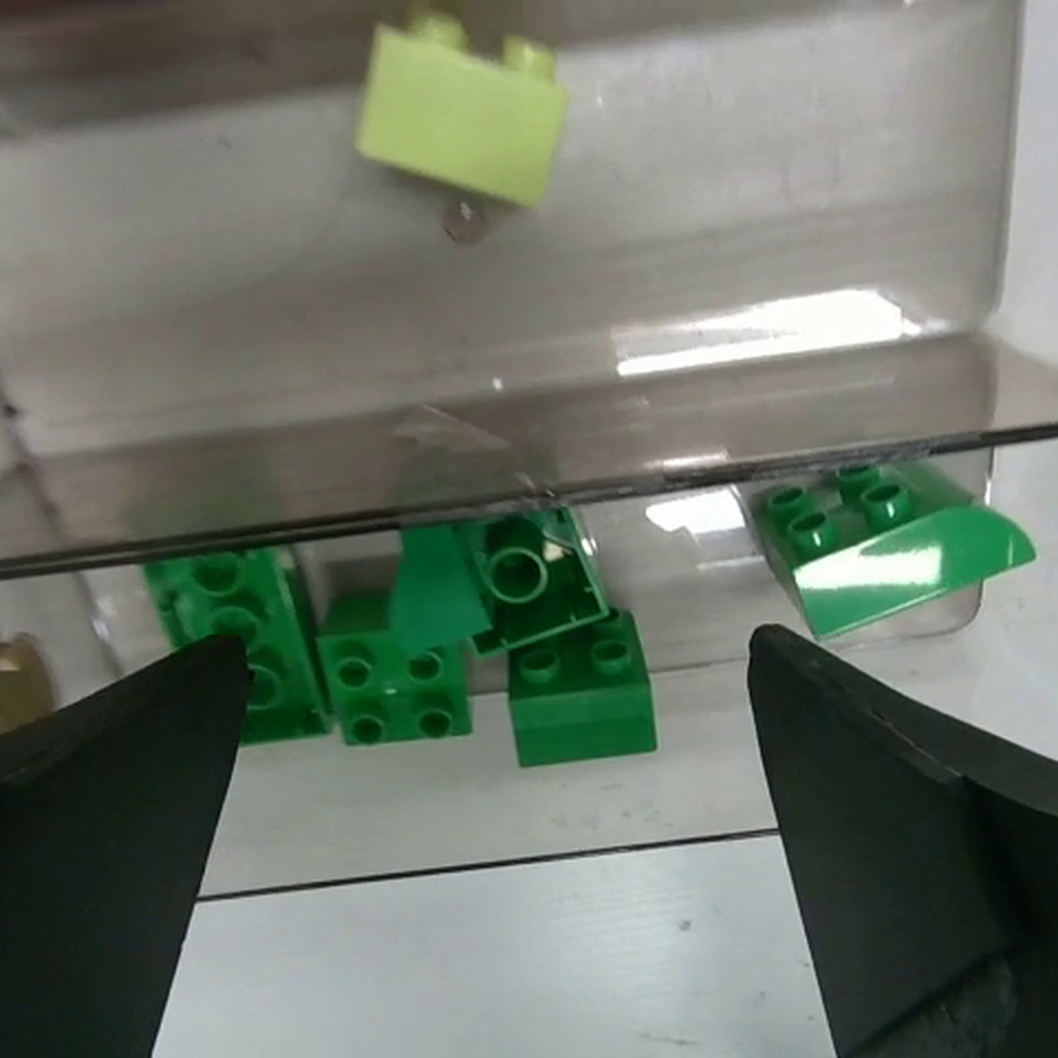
Where is the green brick located at [578, 684] vertically in the frame compared to the yellow-green brick located at [450, 115], up or down? Answer: Down.
Is the green brick located at [578, 684] too wide to fit between the fingers when they open to 2 centimetres? Write 1 for yes and 0 for no. Answer: 1
Is the yellow-green brick located at [450, 115] over 3.6 centimetres wide? Write 1 for yes and 0 for no. Answer: 0
